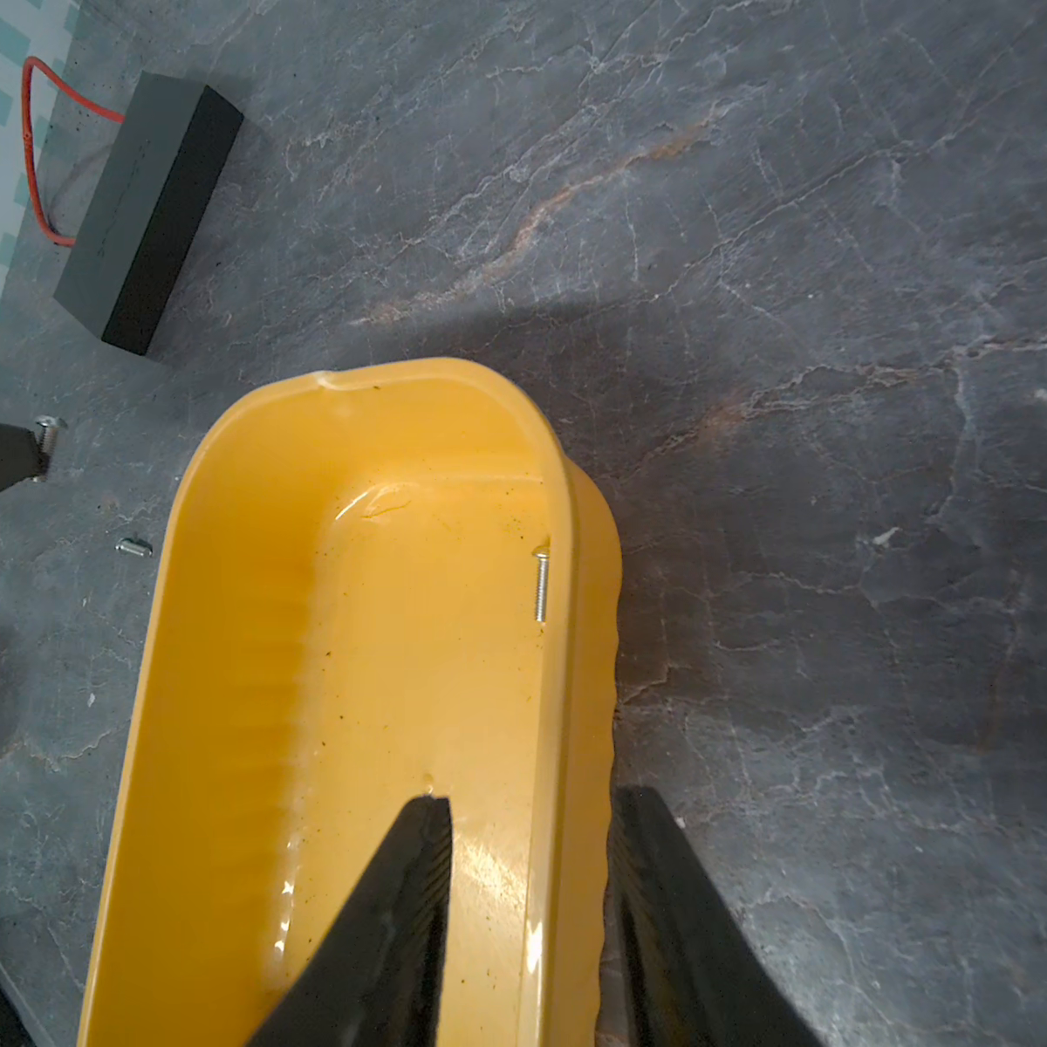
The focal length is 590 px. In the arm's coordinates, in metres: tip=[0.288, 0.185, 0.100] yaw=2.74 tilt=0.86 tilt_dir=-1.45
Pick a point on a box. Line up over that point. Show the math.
Box: pixel (249, 634)
Spot straight below the gripper: (691, 766)
Gap right in the picture ≈ -0.179 m
Gap up in the picture ≈ 0.038 m
Picture right, in the arm's axes = (cos(yaw), sin(yaw)) = (cos(2.74), sin(2.74)) = (-0.920, 0.391)
Picture up, in the arm's axes = (-sin(yaw), cos(yaw)) = (-0.391, -0.920)
Move = gap right * picture right + gap up * picture up = -0.179 * (-0.920, 0.391) + 0.038 * (-0.391, -0.920) = (0.150, -0.105) m
New position = tip + move = (0.288, 0.185) + (0.150, -0.105) = (0.438, 0.080) m
Length of the move = sqrt(0.150^2 + (-0.105)^2) = 0.183 m
Lined up before moving (within 0.02 m)? 0.183 >= 0.02, so no
